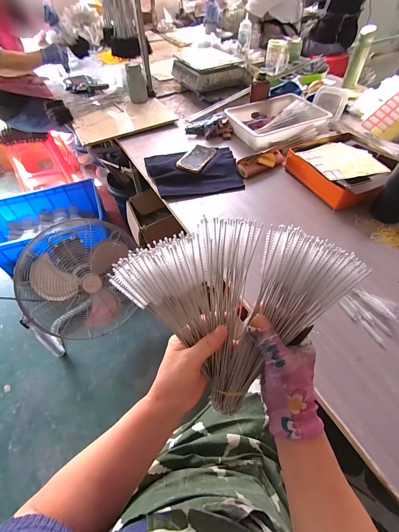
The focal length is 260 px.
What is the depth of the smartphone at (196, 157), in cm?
85.0
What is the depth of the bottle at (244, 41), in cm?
127.3
